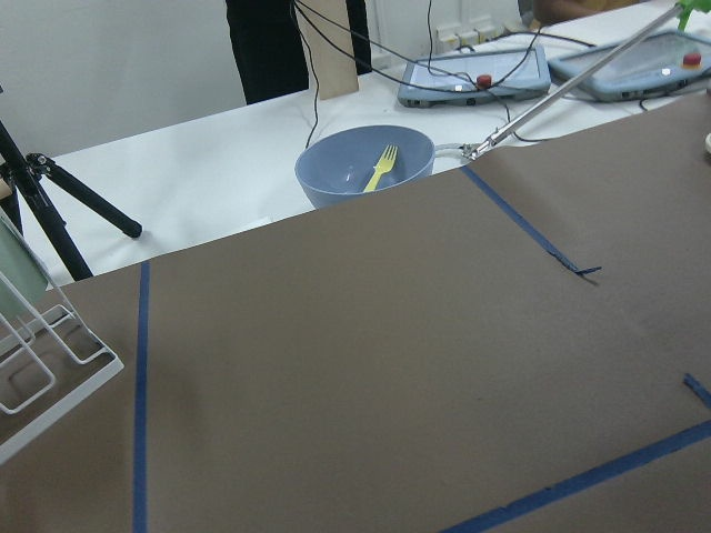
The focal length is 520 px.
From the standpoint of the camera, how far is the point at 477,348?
1.389 ft

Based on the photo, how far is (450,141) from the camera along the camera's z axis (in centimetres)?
90.9

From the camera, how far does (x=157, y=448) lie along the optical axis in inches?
15.69

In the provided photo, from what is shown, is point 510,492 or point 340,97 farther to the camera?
point 340,97

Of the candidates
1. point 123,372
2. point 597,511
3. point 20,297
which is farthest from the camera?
point 123,372

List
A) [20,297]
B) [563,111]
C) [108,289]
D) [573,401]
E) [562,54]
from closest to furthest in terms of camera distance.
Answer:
[573,401] → [20,297] → [108,289] → [563,111] → [562,54]

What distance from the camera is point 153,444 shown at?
0.402 m

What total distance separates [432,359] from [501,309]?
3.17 inches

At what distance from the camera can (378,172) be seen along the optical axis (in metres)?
0.772

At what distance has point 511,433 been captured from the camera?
14.25 inches

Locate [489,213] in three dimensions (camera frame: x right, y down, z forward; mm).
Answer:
(144, -60, 558)

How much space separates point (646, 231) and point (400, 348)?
10.62 inches

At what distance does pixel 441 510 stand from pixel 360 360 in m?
0.139

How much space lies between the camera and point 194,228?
32.39 inches

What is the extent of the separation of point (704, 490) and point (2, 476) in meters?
0.497

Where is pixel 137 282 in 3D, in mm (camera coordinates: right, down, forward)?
(-238, 14, 562)

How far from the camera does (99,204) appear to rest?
76.2cm

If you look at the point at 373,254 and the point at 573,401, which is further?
the point at 373,254

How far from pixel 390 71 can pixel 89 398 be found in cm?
98.2

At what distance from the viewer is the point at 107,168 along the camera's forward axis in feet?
3.427

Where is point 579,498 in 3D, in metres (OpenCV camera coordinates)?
(0.139, 0.143, 0.322)

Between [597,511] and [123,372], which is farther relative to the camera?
[123,372]

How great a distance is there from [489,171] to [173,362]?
0.411m
